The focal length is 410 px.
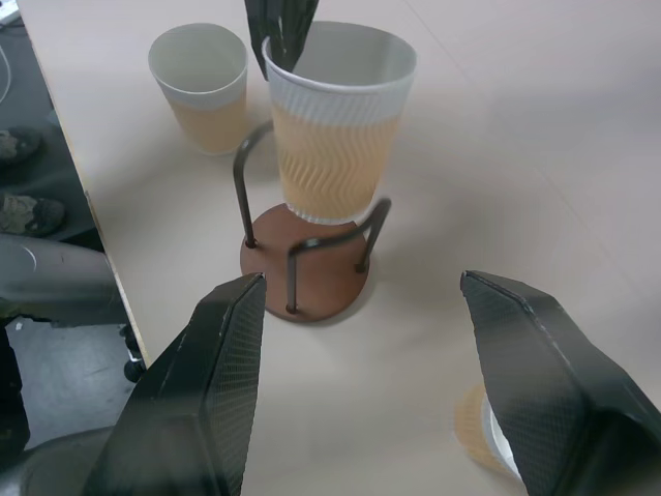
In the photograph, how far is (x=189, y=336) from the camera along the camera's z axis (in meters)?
0.070

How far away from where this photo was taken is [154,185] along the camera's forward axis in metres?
0.353

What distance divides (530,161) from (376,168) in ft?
0.847

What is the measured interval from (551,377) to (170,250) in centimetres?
31.5

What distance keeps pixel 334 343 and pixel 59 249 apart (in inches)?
14.13

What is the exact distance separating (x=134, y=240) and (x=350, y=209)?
193 millimetres

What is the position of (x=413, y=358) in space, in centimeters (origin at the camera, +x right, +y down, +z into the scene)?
(6.5, 8.7, 32.0)

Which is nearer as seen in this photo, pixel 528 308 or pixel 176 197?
pixel 528 308

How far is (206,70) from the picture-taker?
1.116ft

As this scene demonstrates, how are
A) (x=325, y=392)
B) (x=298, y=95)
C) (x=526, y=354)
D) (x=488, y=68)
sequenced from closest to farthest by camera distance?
(x=526, y=354)
(x=298, y=95)
(x=325, y=392)
(x=488, y=68)

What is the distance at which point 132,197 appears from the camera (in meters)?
0.347

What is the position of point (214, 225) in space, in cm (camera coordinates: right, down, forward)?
(-9.8, -1.9, 34.3)

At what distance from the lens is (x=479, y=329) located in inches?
3.70

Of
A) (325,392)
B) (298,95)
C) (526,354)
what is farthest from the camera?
(325,392)

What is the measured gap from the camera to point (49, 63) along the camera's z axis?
1.270 ft

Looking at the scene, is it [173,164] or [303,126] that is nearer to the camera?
[303,126]

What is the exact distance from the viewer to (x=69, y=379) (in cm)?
95.5

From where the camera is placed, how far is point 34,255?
0.437m

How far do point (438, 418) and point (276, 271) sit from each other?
166 millimetres

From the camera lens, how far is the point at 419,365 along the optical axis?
31.9 cm

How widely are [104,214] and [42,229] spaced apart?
2.826 ft

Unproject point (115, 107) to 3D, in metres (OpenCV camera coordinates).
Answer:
(-0.202, -0.133, 0.378)

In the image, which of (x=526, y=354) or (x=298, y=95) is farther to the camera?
(x=298, y=95)
